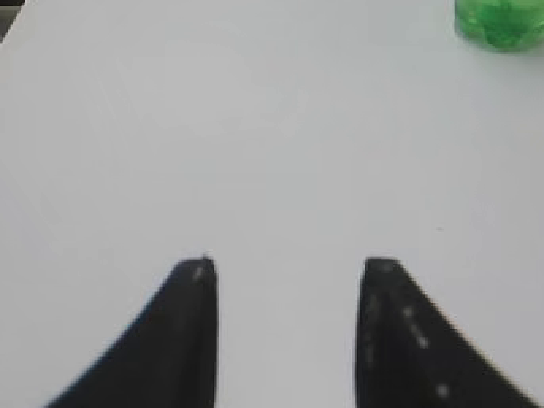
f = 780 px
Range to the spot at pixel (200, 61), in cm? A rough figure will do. 48 cm
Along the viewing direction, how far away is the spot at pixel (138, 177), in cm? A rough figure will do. 42 cm
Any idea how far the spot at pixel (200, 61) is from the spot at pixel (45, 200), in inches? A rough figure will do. 5 in
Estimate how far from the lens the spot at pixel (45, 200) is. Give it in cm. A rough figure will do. 42 cm
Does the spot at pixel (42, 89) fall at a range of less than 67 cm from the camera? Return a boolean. True
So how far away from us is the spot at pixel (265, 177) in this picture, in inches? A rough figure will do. 17 in
